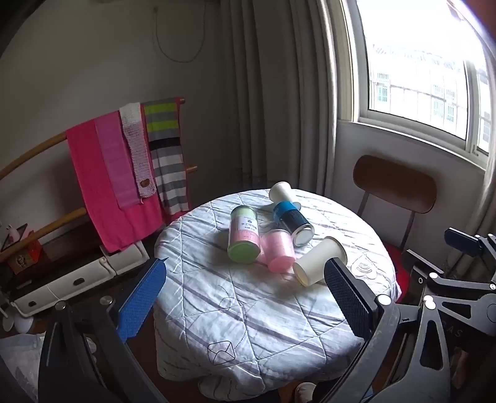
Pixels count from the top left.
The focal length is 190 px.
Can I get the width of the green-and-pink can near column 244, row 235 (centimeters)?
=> About 6.2 centimeters across.
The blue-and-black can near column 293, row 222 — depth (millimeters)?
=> Around 407 millimeters.
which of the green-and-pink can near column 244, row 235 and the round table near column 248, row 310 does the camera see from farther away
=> The green-and-pink can is further away.
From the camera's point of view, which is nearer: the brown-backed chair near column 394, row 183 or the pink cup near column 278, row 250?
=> The pink cup is nearer the lens.
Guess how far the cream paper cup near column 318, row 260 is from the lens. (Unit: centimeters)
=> 30.0 centimeters from the camera.
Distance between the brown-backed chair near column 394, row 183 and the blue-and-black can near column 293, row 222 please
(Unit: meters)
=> Best guess: 0.633 meters.
